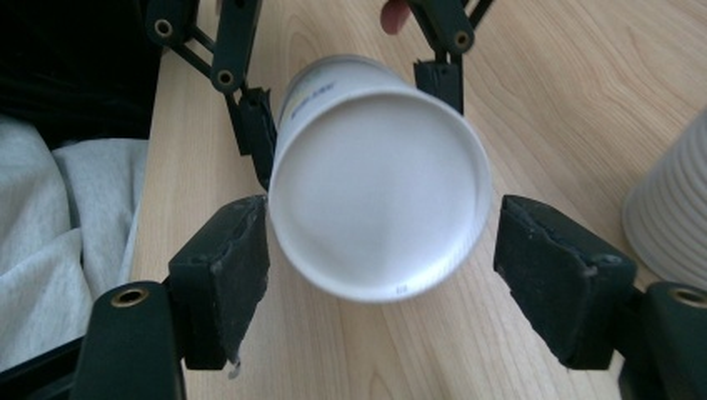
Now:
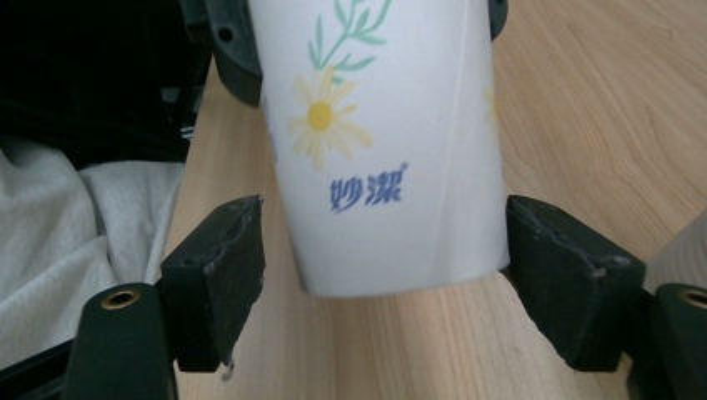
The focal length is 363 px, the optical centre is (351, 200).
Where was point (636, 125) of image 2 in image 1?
[618, 46]
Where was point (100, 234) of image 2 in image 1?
[74, 227]
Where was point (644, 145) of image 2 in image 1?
[629, 64]
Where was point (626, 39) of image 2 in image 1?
out of view
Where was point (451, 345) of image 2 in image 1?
[461, 280]
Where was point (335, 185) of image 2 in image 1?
moved
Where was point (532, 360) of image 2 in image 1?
hidden
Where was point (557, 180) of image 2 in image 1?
[547, 108]
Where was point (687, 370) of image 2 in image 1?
on the gripper
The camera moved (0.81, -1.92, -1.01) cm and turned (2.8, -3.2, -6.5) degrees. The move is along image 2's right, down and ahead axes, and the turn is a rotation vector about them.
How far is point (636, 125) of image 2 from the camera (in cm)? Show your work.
In image 1: (618, 46)
Lens distortion: small
Without the rotation = (618, 46) rotated by (-2.8, 3.2, 6.5) degrees = (661, 93)
Shift in y = 93 - 125 = -32 px
Pixels from centre = 93 - 200 = -107 px
Depth = (focal length × move down - pixels from centre × move ahead) / shift = (363 × (-1.92) - (-107) × (-1.01)) / (-32) = (-696.96 - 108.07) / (-32) = -805.03 / (-32) = 25.2 cm
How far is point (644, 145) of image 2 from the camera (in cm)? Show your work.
In image 1: (629, 64)
Lens distortion: small
Without the rotation = (629, 64) rotated by (-2.8, 3.2, 6.5) degrees = (671, 112)
Shift in y = 112 - 145 = -33 px
Pixels from centre = 112 - 200 = -88 px
Depth = (focal length × move down - pixels from centre × move ahead) / shift = (363 × (-1.92) - (-88) × (-1.01)) / (-33) = (-696.96 - 88.88) / (-33) = -785.84 / (-33) = 23.8 cm
